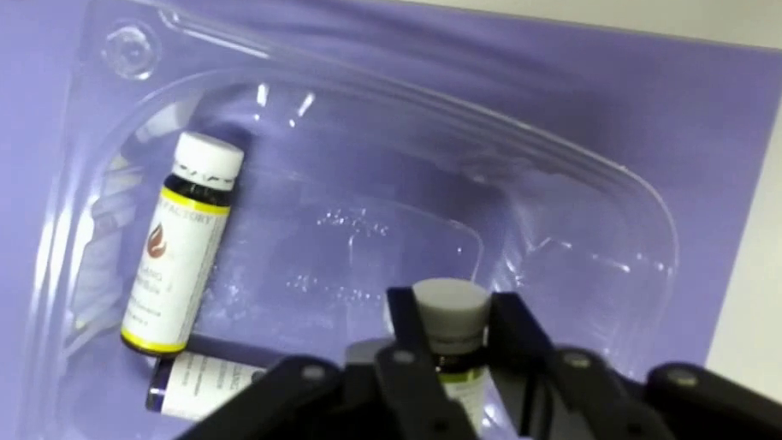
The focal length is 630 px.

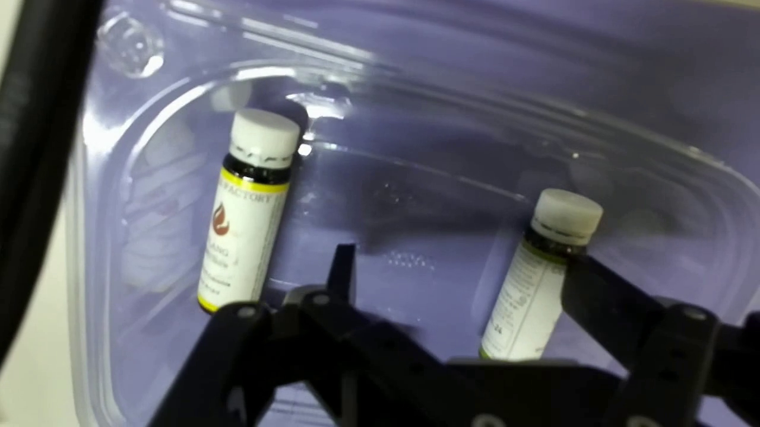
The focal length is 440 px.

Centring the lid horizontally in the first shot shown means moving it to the right.
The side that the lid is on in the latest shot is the left.
